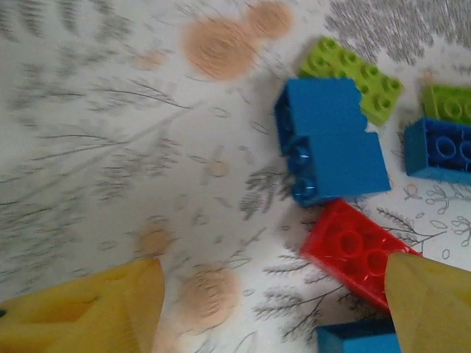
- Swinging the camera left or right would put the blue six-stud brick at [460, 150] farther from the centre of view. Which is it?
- Left
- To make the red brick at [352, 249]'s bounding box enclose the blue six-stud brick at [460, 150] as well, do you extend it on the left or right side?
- Right
